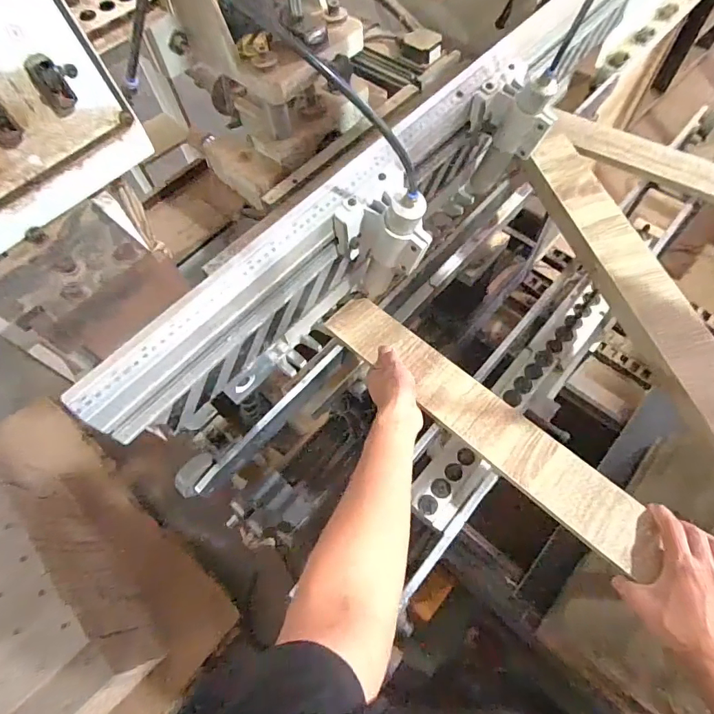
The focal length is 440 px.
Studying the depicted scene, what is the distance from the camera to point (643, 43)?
3.156ft

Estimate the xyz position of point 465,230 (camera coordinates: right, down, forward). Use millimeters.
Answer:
(183, -215, 750)

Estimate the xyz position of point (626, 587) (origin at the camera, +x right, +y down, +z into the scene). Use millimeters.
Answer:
(283, 242, 465)

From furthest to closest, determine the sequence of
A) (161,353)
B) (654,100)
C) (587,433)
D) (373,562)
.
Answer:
(654,100) > (587,433) > (161,353) > (373,562)

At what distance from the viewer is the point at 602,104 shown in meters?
0.91

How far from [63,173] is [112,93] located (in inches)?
3.03

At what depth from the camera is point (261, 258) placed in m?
0.44

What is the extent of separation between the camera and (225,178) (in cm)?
79.0

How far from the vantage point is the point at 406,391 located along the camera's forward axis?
539 millimetres

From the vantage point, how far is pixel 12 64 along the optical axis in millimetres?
310

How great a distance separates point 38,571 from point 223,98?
112.3 centimetres

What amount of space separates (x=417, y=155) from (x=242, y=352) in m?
0.32

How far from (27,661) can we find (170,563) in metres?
0.40

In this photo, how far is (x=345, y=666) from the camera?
0.27m

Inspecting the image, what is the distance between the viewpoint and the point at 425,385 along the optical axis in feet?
1.94

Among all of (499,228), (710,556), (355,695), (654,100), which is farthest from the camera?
(654,100)

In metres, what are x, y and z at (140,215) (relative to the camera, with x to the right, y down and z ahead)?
(-0.234, -0.153, 0.479)

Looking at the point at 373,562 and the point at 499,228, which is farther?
the point at 499,228

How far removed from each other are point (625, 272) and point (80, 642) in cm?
130.4

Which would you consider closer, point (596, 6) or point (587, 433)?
point (596, 6)

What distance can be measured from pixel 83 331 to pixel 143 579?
116.1 cm

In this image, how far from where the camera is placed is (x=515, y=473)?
537 mm

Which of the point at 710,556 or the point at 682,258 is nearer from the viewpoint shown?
the point at 710,556
